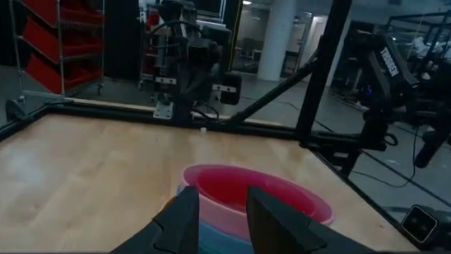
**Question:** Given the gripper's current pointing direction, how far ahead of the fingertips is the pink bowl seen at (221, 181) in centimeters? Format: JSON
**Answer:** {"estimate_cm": 18.3}

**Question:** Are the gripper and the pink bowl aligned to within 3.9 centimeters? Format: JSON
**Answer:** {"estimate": false}

